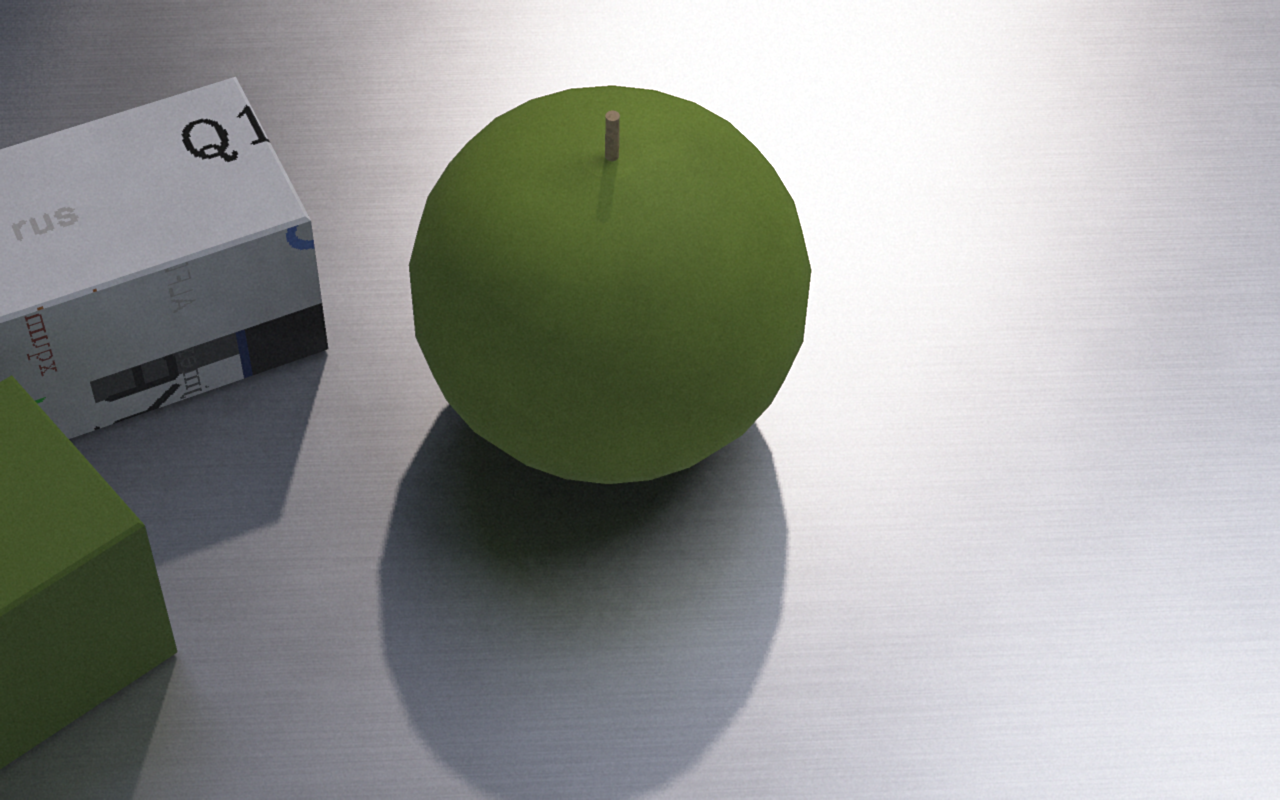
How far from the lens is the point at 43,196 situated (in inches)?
17.84

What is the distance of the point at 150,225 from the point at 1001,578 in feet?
0.573

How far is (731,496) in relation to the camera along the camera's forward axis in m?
0.463

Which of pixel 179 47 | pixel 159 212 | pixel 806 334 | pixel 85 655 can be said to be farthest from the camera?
pixel 179 47

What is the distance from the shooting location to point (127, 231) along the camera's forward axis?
448 millimetres

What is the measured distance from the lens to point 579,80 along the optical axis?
20.94 inches

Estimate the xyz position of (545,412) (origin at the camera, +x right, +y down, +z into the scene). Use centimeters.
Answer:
(-1.7, 0.2, 42.3)

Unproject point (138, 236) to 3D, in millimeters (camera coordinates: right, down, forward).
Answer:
(-94, -31, 447)

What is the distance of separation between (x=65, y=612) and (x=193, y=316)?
7.4cm

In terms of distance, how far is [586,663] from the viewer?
439mm

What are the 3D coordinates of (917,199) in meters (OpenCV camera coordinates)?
(0.060, -0.043, 0.512)

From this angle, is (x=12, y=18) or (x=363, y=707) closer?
(x=363, y=707)

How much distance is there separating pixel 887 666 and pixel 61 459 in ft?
0.505

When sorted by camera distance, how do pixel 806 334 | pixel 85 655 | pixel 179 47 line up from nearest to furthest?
pixel 85 655 < pixel 806 334 < pixel 179 47

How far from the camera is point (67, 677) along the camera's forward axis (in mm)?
419

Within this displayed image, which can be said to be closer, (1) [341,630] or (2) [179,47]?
(1) [341,630]

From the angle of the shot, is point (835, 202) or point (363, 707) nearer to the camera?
point (363, 707)

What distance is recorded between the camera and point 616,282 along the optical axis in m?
0.413

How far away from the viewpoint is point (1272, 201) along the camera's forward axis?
51.3 cm

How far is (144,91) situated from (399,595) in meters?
0.147

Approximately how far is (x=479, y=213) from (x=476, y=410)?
0.121ft

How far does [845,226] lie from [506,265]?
11.3 cm

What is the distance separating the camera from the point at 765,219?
0.428 metres
